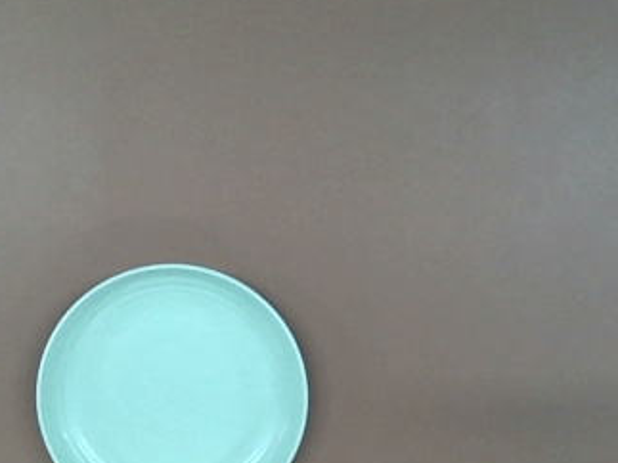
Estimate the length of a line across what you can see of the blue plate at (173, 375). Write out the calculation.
Actual span: about 19.9 cm
Edges: (37, 396), (307, 396)
Span in the image = 307 - 37 = 270 px
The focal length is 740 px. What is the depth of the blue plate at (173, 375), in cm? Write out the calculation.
Depth = focal length * actual span / span in the image = 740 * 19.9 / 270 = 54.5 cm
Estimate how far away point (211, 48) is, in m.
0.532
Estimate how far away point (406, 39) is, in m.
0.529
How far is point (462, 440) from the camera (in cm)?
56.6
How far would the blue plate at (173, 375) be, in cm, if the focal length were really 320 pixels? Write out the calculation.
Depth = focal length * actual span / span in the image = 320 * 19.9 / 270 = 23.6 cm
